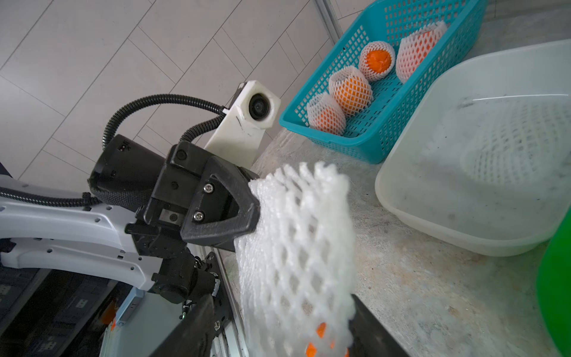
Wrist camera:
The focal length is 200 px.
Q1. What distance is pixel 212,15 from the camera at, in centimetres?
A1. 53.3 cm

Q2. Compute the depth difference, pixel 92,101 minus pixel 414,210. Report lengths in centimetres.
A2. 21.2 cm

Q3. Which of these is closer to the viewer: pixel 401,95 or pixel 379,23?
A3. Pixel 401,95

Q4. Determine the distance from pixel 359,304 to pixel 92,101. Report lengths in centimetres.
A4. 70.5 cm

